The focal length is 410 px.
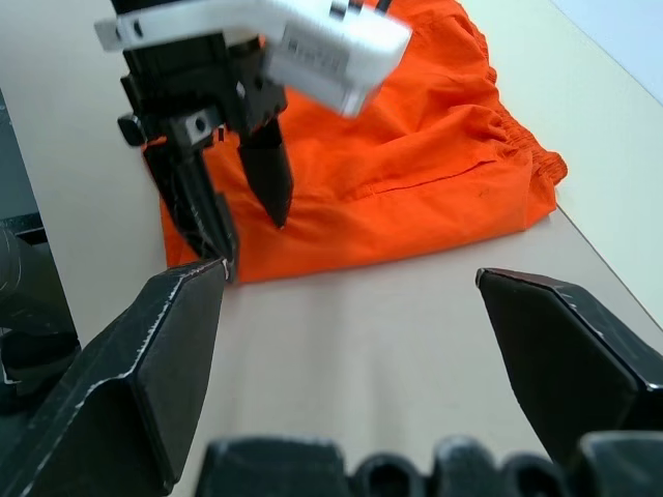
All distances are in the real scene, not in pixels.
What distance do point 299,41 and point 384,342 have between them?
17.3 centimetres

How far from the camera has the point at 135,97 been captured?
0.171 meters

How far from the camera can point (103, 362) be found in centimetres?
5.7

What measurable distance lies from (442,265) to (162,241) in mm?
189

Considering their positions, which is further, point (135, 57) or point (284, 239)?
point (284, 239)

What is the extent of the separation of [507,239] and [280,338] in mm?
183

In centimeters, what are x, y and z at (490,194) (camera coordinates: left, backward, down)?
(-11.6, -28.8, -3.8)

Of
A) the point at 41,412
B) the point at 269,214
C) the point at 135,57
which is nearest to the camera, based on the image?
the point at 41,412

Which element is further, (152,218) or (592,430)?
(152,218)

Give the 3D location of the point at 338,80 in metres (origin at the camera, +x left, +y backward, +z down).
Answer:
(-0.004, -0.138, -0.057)

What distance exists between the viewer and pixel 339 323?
0.247m

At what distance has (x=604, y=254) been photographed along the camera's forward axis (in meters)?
0.304

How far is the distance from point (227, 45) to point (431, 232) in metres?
0.172

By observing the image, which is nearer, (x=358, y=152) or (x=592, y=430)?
(x=592, y=430)

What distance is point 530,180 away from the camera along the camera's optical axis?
0.307m

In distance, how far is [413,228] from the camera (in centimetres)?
27.0

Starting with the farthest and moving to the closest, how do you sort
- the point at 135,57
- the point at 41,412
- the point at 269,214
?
the point at 269,214
the point at 135,57
the point at 41,412

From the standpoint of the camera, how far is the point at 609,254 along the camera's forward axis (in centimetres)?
30.4

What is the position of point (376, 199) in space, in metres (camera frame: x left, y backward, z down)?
(-0.034, -0.278, -0.033)

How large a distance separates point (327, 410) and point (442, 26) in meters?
0.329

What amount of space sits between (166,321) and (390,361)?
0.639 ft

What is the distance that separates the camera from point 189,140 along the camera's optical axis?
0.168 metres

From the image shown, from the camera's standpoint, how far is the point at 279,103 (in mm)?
196
